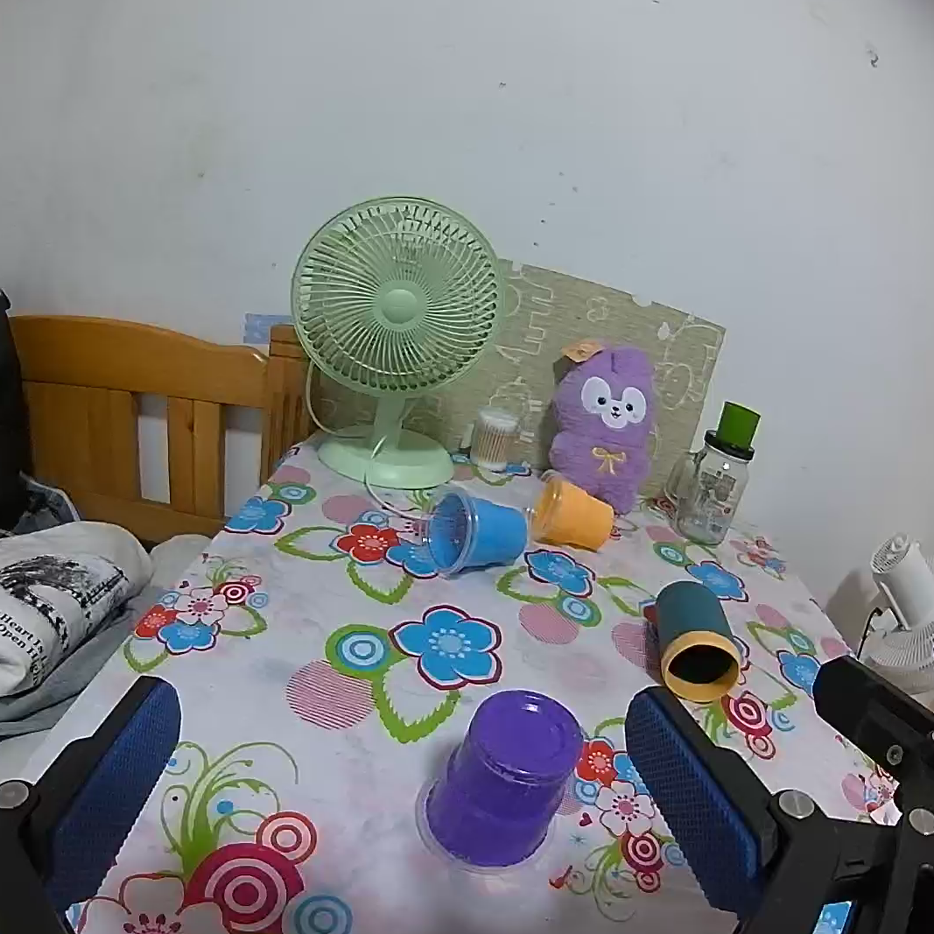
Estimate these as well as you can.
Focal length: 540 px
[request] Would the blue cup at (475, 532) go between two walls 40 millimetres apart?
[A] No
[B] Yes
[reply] A
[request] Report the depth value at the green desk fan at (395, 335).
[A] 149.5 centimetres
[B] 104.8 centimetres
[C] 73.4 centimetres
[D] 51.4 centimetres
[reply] D
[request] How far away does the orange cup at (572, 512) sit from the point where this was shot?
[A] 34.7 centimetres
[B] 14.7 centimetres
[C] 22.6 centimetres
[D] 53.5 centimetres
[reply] D
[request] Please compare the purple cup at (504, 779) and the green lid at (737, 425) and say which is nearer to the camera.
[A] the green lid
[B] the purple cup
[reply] B
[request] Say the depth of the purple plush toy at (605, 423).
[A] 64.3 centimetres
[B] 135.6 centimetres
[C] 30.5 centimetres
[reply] A
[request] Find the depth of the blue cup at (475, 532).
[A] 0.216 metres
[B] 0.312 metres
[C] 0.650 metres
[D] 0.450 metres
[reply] D
